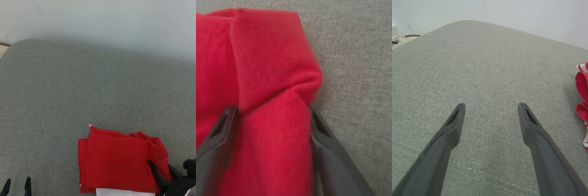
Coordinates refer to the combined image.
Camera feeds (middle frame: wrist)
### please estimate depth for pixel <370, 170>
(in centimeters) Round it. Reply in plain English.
The camera sees pixel <370, 170> at a depth of 7 centimeters.

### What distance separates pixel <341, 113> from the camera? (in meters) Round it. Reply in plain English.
Pixel <341, 113> sits 0.08 meters from the camera.

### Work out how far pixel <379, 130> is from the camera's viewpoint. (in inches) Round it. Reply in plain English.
Looking through the camera, pixel <379, 130> is about 3 inches away.

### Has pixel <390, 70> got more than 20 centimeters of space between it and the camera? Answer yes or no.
No.

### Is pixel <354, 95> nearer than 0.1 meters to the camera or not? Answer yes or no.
Yes.

